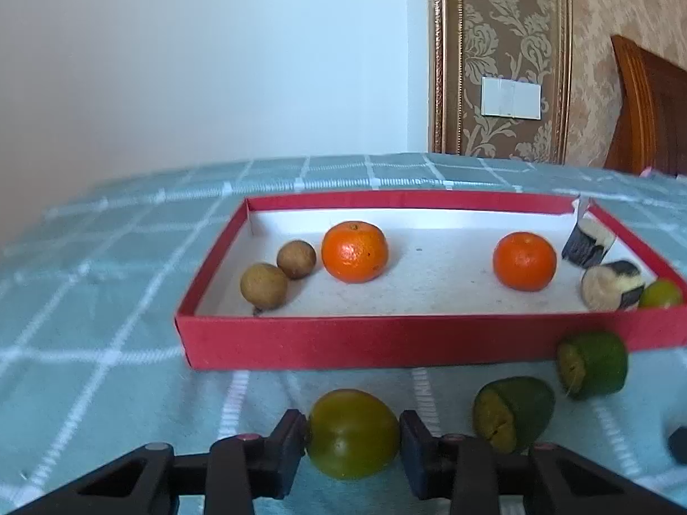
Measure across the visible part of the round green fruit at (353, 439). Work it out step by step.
Actual size ≈ 3.4 cm
Edges: (353, 389), (353, 480)
Apparent size = 480 - 389 = 91 px
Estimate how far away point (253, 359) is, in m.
0.204
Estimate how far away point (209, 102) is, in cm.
73.0
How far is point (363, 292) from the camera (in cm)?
26.9
